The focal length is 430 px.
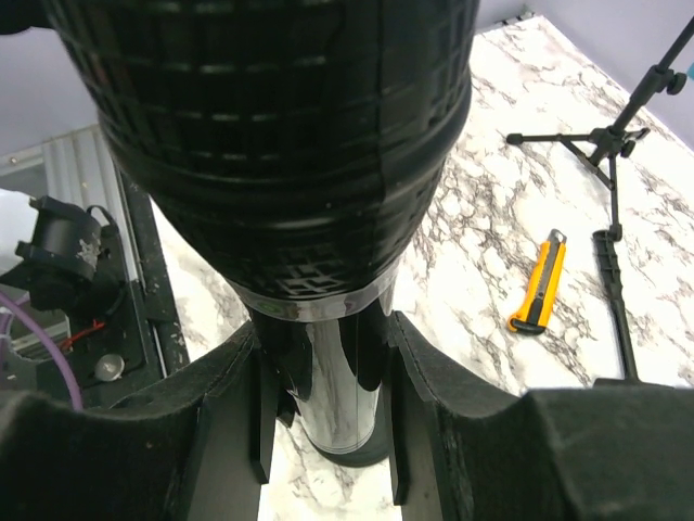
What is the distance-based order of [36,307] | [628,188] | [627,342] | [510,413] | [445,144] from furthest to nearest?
[628,188], [627,342], [36,307], [445,144], [510,413]

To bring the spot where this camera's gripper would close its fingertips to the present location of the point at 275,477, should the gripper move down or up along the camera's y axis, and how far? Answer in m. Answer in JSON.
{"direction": "down", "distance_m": 0.187}

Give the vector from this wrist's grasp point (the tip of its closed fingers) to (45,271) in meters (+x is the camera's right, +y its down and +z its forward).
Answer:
(-0.266, -0.012, 0.226)

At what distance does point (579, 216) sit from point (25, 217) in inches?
23.57

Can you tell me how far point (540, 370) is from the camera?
449 millimetres

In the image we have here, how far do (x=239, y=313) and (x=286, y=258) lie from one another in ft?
1.451

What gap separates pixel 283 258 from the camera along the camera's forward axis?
66 mm

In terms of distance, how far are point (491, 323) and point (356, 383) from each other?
1.264ft

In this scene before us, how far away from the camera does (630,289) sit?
1.604 feet

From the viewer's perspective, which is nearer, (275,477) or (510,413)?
(510,413)

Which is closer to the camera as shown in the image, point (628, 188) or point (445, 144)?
point (445, 144)

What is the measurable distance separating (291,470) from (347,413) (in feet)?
1.042

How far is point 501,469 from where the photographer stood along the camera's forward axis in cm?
4.4

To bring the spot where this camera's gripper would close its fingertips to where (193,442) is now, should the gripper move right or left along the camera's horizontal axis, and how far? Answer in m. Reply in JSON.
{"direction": "left", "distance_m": 0.017}

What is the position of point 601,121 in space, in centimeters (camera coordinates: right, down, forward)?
(36.6, -20.6, 61.4)

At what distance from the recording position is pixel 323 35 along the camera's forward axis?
1.71 inches

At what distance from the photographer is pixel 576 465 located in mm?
30

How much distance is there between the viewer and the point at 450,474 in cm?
5.7

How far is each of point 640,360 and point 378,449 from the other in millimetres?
295

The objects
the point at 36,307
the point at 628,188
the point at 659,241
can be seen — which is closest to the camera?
the point at 36,307

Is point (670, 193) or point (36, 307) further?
point (670, 193)

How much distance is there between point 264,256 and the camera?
6.6 centimetres

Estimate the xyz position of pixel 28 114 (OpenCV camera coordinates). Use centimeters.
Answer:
(-44.2, -20.4, 57.8)

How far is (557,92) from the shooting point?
2.107ft

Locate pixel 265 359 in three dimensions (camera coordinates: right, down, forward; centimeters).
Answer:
(-2.2, 2.6, 11.2)

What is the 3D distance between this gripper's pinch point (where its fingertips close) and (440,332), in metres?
0.344

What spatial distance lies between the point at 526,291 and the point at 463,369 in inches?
17.32
